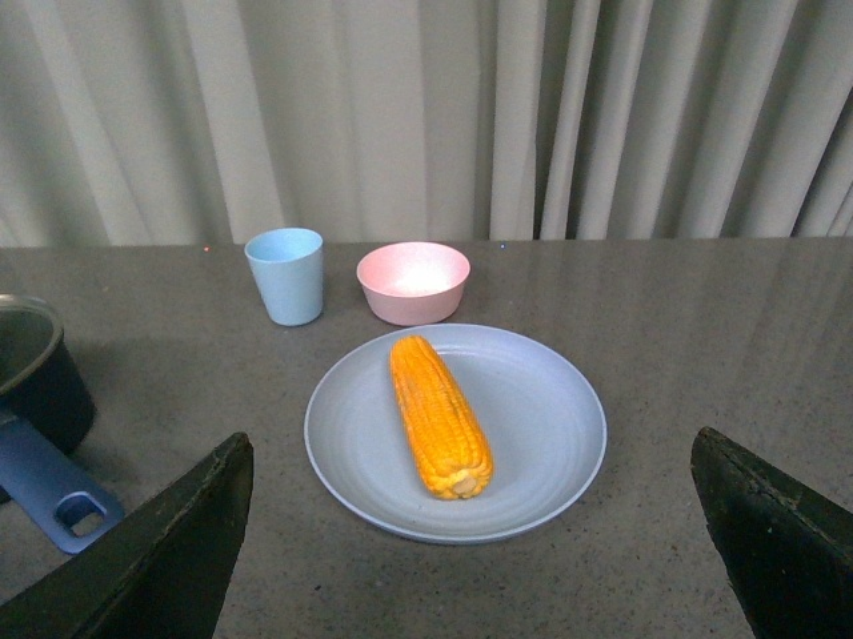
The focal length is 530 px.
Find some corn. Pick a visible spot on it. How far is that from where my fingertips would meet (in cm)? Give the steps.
Where the fingertips would meet: pixel (468, 444), depth ≈ 10.0 cm
Corn: pixel (448, 445), depth ≈ 35.2 cm
Ahead = object depth − fingertip depth = 35.2 − 10.0 = 25.2 cm
Right of the fingertips ≈ 0.6 cm
Down from the fingertips ≈ 5.7 cm
Distance = √(ahead² + right² + down²) = √(25.2² + 0.6² + 5.7²) = 25.8 cm
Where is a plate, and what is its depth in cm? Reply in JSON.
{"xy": [537, 409], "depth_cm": 43.6}
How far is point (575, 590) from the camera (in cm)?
31.5
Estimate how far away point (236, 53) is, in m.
0.59
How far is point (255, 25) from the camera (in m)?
0.59
